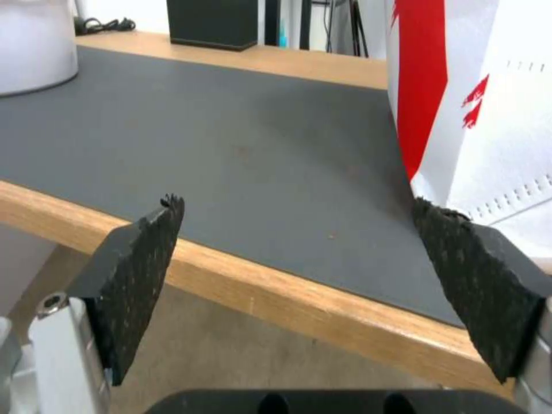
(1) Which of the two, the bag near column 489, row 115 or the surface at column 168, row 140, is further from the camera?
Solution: The surface at column 168, row 140
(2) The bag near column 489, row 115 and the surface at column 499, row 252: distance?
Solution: About 12.4 centimetres
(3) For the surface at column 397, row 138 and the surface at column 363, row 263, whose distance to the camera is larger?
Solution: The surface at column 397, row 138
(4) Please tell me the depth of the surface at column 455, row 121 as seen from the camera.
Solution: About 18.9 centimetres
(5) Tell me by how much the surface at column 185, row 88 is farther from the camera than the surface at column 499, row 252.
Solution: About 39.1 centimetres
